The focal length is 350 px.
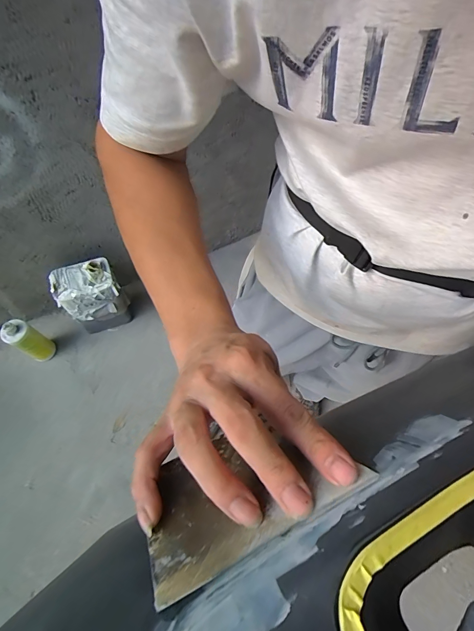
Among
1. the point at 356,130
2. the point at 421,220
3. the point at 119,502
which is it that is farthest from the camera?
the point at 119,502

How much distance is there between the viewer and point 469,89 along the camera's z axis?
185 mm

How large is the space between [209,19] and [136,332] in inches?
45.79

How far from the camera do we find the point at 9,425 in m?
1.105

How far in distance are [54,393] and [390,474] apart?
1.232 metres

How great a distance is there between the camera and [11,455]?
3.541ft

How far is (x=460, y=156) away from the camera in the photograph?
0.221 meters

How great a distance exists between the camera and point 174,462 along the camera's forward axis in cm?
21.7

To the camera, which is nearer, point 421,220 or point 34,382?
point 421,220

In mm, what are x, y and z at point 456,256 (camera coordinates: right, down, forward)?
(167, -44, 263)

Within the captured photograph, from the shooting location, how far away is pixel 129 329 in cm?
129.8

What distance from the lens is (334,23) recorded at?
184 millimetres

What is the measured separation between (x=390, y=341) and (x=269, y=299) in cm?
17.0

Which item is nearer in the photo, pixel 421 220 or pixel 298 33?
pixel 298 33

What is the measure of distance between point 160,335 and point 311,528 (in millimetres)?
1154

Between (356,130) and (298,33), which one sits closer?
(298,33)

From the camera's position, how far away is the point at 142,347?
1.264 metres

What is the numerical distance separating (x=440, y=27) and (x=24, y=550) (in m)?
1.344

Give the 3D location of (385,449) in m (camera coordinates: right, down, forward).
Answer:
(0.082, 0.074, 0.191)

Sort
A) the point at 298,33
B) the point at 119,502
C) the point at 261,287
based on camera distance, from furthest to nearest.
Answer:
the point at 119,502
the point at 261,287
the point at 298,33

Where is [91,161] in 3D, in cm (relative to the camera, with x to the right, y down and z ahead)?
(-38.5, -40.8, 91.7)

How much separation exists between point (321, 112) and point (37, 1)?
73.2 centimetres

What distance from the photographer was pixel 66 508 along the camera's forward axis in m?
1.038
